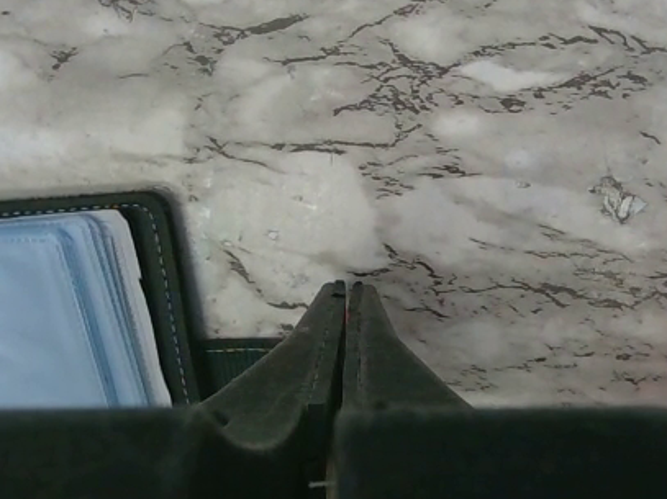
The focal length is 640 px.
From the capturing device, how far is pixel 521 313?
152 millimetres

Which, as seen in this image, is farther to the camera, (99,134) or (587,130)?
(99,134)

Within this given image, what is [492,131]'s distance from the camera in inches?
5.43

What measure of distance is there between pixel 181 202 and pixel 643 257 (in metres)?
0.109

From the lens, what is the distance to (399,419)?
0.033 metres

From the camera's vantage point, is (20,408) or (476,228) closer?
(476,228)

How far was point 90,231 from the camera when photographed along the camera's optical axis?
6.07 inches

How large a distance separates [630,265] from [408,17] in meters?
0.075

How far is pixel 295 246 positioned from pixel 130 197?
0.138 ft

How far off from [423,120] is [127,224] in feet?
0.244

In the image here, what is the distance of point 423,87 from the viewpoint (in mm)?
137

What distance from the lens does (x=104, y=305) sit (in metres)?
0.160

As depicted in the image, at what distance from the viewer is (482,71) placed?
13.4cm

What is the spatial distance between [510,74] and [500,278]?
47 millimetres

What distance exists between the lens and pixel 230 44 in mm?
143

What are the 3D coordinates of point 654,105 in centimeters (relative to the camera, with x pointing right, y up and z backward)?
(6.8, 3.0, -12.9)

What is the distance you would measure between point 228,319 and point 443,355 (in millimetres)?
55

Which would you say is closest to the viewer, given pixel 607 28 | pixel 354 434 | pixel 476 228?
pixel 354 434

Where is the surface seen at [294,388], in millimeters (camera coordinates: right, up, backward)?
(-5, -19, -88)

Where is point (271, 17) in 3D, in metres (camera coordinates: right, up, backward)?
(-0.014, 0.051, -0.139)

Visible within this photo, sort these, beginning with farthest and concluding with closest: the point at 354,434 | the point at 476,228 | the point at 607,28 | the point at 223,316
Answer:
the point at 223,316 > the point at 476,228 > the point at 607,28 > the point at 354,434

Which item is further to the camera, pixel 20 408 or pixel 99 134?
pixel 20 408

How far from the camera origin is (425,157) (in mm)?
143
